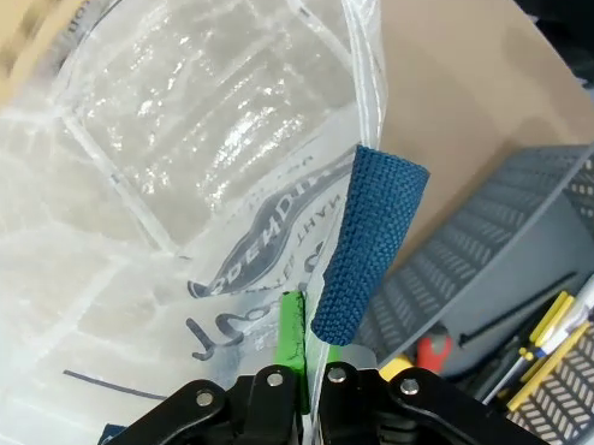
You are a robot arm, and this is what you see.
Q: How far back from the lens is the spot at pixel [384, 391]?
A: 9.9 cm
Q: Checking: how far is the spot at pixel [431, 286] from my camera right now?
A: 31.0 cm
Q: does the spot at pixel [235, 178] exceed 80 cm in distance from the camera
(Y/N)
A: N
Q: Say which is more distant from the camera: the spot at pixel [477, 334] or the spot at pixel [231, 194].
A: the spot at pixel [477, 334]
Q: In this picture, how far from the camera is the spot at pixel [518, 339]?
A: 40.4 cm
Q: What's the camera depth reading for the spot at pixel [140, 178]?
A: 32.3 cm
